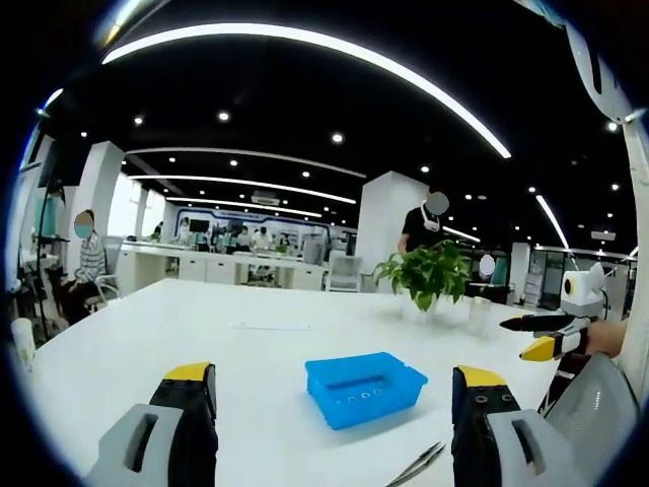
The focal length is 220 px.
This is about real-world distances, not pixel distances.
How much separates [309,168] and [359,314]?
4053 millimetres

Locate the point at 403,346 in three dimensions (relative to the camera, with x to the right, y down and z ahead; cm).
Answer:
(18.4, 22.6, 54.4)

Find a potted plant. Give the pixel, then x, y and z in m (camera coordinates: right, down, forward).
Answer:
[431,273], at (0.333, 0.029, 0.702)

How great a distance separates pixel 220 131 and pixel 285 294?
125.46 inches

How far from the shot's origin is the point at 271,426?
21.0 centimetres

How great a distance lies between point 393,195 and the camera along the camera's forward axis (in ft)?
11.202

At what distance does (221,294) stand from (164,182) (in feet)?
20.051

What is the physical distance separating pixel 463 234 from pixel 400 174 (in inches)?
100.89

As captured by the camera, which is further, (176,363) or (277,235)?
(277,235)

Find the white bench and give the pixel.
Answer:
[202,325]

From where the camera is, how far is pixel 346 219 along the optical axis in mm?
5500

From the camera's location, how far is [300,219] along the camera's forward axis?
5.527 metres

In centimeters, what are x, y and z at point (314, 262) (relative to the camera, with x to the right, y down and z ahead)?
(-37.8, -4.9, 365.1)

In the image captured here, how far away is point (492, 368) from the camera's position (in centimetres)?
38.3

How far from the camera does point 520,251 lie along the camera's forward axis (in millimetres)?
4077

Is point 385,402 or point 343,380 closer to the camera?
point 385,402

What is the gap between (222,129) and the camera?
98.73 inches

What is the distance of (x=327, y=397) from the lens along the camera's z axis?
0.766ft

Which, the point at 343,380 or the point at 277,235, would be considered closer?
the point at 343,380
